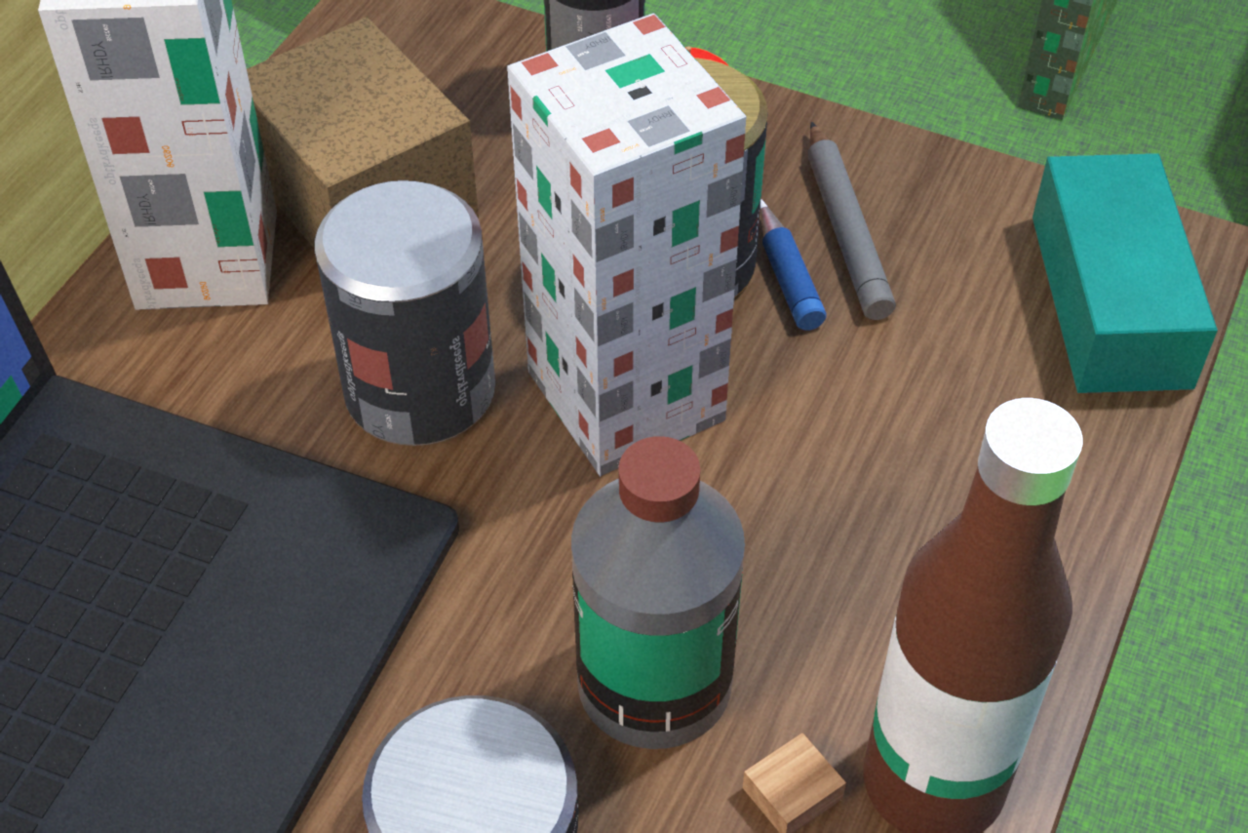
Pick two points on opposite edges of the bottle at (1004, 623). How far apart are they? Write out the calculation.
True size: about 5.9 cm
Opposite edges: (899, 599), (1065, 637)
Size in pixels = sqrt((1065 - 899)^2 + (637 - 599)^2) = 170 px
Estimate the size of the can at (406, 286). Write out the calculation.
True size: about 12.6 cm
Opposite edges: (386, 183), (437, 442)
Size in pixels = sqrt((437 - 386)^2 + (442 - 183)^2) = 264 px
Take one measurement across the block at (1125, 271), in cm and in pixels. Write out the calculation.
True size: about 7.1 cm
Opposite edges: (1051, 291), (1191, 254)
Size in pixels = sqrt((1191 - 1051)^2 + (291 - 254)^2) = 145 px
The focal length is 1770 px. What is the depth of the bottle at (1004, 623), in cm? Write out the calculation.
Distance = focal length * true size / size in pixels = 1770 * 5.9 / 170 = 61.4 cm
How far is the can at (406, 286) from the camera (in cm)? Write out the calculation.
Distance = focal length * true size / size in pixels = 1770 * 12.6 / 264 = 84.5 cm
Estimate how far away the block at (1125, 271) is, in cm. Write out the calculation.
Distance = focal length * true size / size in pixels = 1770 * 7.1 / 145 = 86.7 cm
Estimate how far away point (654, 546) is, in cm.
65.7
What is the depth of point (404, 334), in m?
0.782
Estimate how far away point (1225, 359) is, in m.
2.121
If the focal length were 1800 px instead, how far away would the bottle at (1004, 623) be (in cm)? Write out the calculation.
Distance = focal length * true size / size in pixels = 1800 * 5.9 / 170 = 62.5 cm
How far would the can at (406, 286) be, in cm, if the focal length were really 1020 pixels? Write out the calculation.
Distance = focal length * true size / size in pixels = 1020 * 12.6 / 264 = 48.7 cm
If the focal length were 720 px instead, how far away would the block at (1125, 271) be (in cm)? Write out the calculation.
Distance = focal length * true size / size in pixels = 720 * 7.1 / 145 = 35.3 cm
